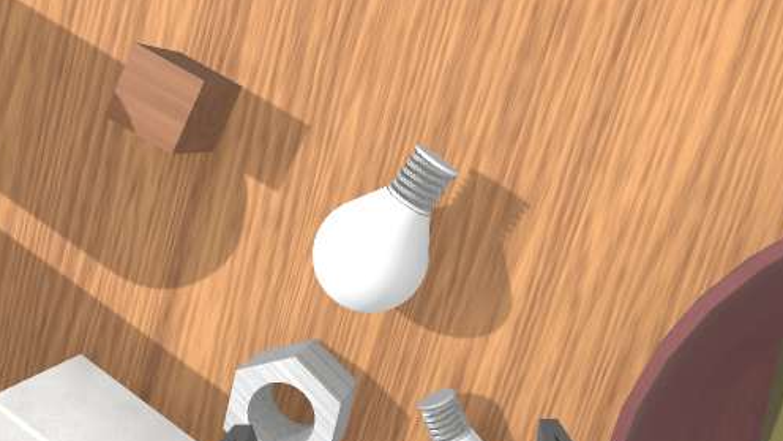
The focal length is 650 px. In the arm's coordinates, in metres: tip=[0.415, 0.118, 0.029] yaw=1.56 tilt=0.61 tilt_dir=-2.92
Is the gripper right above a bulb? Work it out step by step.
Bulb: pixel (382, 237)
Where the gripper would land if lowered straight down: (453, 322)
Error right in the image ≈ -0.013 m
Error up in the image ≈ 0.030 m
Image right, in the arm's axes = (cos(yaw), sin(yaw)) = (cos(1.56), sin(1.56)) = (0.011, 1.000)
Image up, in the arm's axes = (-sin(yaw), cos(yaw)) = (-1.000, 0.011)
Move = error right * image right + error up * image up = -0.013 * (0.011, 1.000) + 0.030 * (-1.000, 0.011) = (-0.030, -0.013) m
Goal = tip + move = (0.415, 0.118) + (-0.030, -0.013) = (0.385, 0.105) m
Distance to move = sqrt((-0.030)^2 + (-0.013)^2) = 0.033 m
Lined up (within 0.02 m)? 0.033 >= 0.02, so no
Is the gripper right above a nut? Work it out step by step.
Nut: pixel (278, 429)
Where the gripper would land if lowered straight down: (453, 322)
Error right in the image ≈ -0.053 m
Error up in the image ≈ -0.033 m
Image right, in the arm's axes = (cos(yaw), sin(yaw)) = (cos(1.56), sin(1.56)) = (0.011, 1.000)
Image up, in the arm's axes = (-sin(yaw), cos(yaw)) = (-1.000, 0.011)
Move = error right * image right + error up * image up = -0.053 * (0.011, 1.000) + (-0.033) * (-1.000, 0.011) = (0.032, -0.053) m
Goal = tip + move = (0.415, 0.118) + (0.032, -0.053) = (0.447, 0.065) m
Distance to move = sqrt(0.032^2 + (-0.053)^2) = 0.062 m
Lined up (within 0.02 m)? 0.062 >= 0.02, so no
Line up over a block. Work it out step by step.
Block: pixel (172, 100)
Where the gripper would land if lowered straight down: (453, 322)
Error right in the image ≈ -0.072 m
Error up in the image ≈ 0.065 m
Image right, in the arm's axes = (cos(yaw), sin(yaw)) = (cos(1.56), sin(1.56)) = (0.011, 1.000)
Image up, in the arm's axes = (-sin(yaw), cos(yaw)) = (-1.000, 0.011)
Move = error right * image right + error up * image up = -0.072 * (0.011, 1.000) + 0.065 * (-1.000, 0.011) = (-0.066, -0.071) m
Goal = tip + move = (0.415, 0.118) + (-0.066, -0.071) = (0.349, 0.047) m
Distance to move = sqrt((-0.066)^2 + (-0.071)^2) = 0.097 m
Lined up before the move (within 0.02 m)? 0.097 >= 0.02, so no
